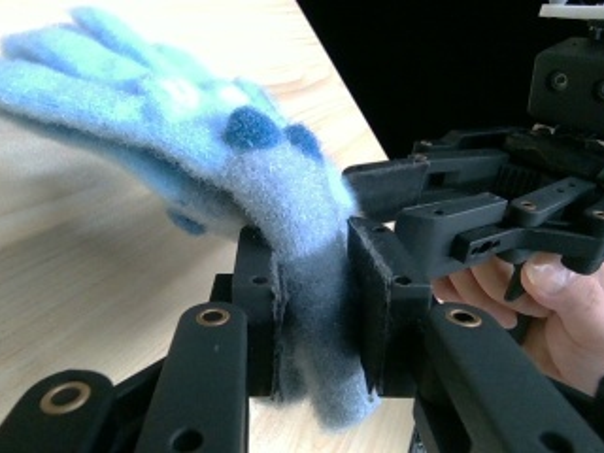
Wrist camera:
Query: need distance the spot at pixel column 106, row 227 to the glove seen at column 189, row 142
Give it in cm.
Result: 9.5 cm
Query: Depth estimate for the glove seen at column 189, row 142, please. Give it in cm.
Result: 8.7 cm
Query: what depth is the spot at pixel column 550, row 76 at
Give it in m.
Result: 0.194 m
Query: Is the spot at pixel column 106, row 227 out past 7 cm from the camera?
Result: yes
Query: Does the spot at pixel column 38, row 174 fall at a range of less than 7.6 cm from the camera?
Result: no
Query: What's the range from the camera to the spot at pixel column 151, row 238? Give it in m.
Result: 0.177 m
